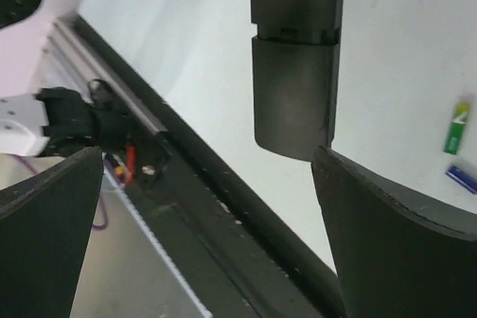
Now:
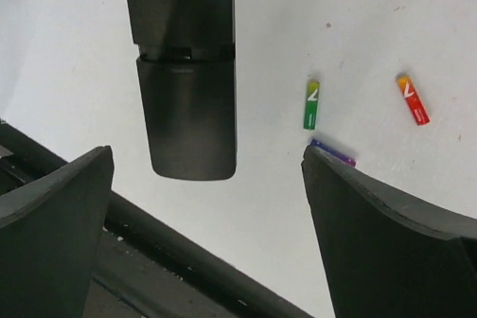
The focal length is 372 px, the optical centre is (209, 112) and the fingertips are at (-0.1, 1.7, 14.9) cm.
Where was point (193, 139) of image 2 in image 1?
[290, 117]
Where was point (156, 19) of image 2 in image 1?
[271, 1]
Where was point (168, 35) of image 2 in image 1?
[279, 16]
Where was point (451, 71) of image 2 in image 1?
out of view
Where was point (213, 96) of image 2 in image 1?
[311, 76]
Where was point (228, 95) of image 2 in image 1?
[324, 76]
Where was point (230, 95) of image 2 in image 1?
[326, 77]
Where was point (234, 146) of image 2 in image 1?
[327, 131]
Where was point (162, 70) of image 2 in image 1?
[271, 48]
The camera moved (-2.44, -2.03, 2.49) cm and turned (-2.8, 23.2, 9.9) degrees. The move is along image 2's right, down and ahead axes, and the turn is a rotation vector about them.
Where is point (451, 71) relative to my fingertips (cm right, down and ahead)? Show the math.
In image 1: out of view, so can't triangulate
Estimated depth ≈ 30.4 cm
Right of the camera ≈ 20.1 cm
Down from the camera ≈ -3.4 cm
From the fingertips = (right, down, depth) - fingertips = (20.1, -3.4, 30.4) - (-0.1, 1.7, 14.9) = (20.2, -5.1, 15.5) cm
Is that point where the fingertips would close? no
